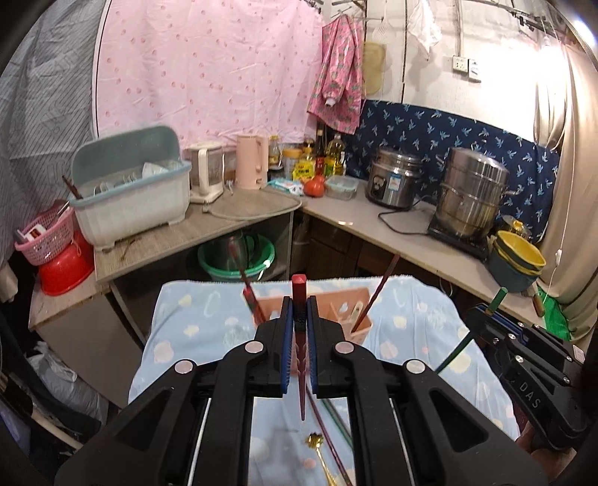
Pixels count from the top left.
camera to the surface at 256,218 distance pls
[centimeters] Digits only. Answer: 75.7
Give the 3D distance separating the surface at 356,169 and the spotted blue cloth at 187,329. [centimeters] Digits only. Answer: 133.1
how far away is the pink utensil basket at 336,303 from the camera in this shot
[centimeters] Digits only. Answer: 37.0
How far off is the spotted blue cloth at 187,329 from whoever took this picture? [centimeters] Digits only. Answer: 40.8
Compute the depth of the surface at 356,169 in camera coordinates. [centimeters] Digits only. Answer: 140.3
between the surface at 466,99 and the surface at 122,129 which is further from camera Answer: surface at 466,99
